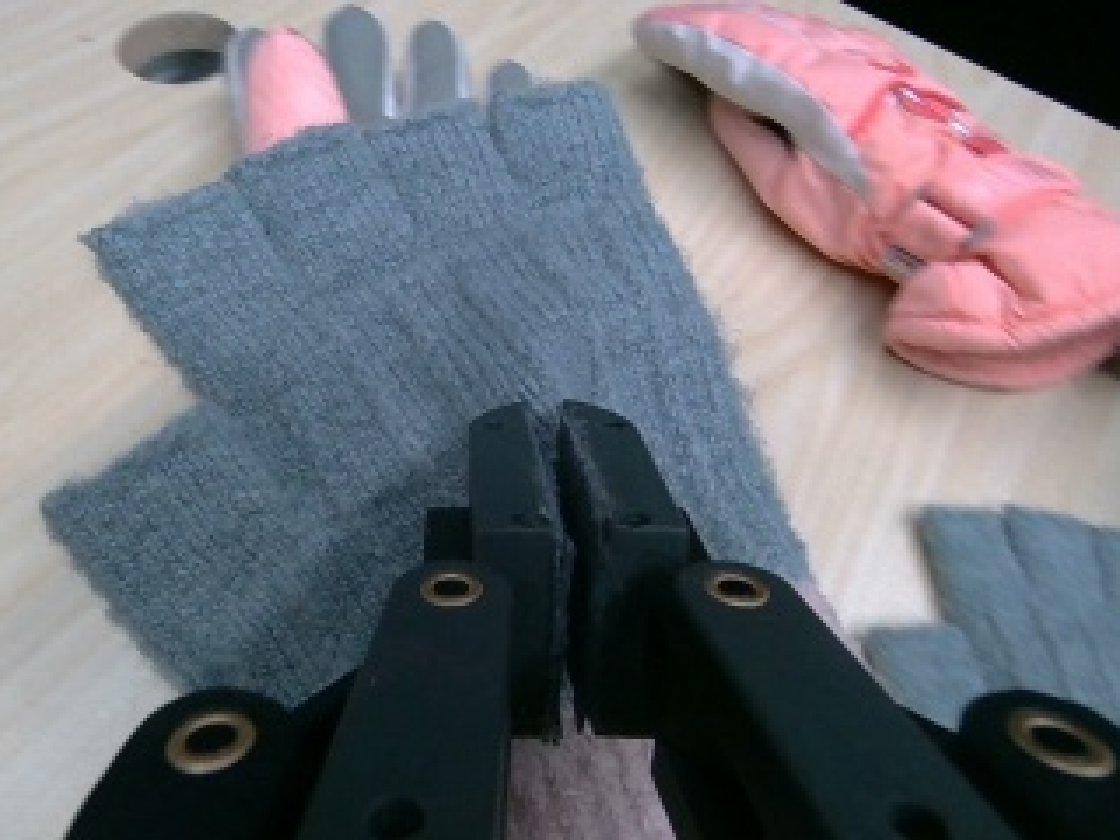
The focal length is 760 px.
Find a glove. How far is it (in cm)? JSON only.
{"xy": [1034, 278], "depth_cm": 22.8}
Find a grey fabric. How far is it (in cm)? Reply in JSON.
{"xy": [1083, 614], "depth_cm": 21.4}
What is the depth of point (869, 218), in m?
0.257
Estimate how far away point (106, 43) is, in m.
0.308
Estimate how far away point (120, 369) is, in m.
0.233
